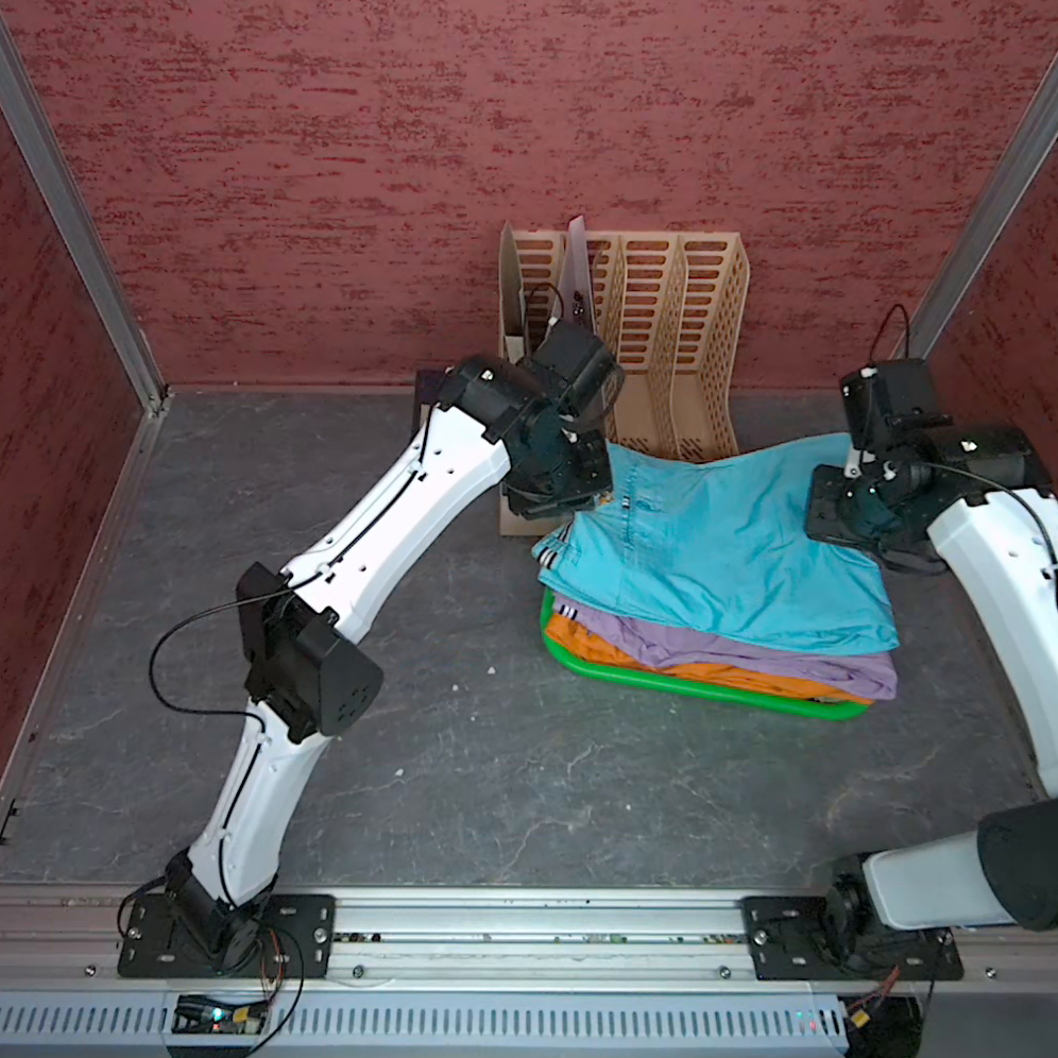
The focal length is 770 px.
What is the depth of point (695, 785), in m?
0.852
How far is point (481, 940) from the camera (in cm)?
76.9
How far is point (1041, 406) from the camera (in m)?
0.936
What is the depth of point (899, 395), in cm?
58.8
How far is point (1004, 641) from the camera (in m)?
0.481
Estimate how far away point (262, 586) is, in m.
0.533
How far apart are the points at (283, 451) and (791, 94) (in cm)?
82.5
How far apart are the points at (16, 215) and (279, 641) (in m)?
0.685
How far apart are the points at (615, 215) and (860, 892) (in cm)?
79.5
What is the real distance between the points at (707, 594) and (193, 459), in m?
0.766
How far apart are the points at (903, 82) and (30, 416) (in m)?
1.116
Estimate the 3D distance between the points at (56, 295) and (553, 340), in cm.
72.3
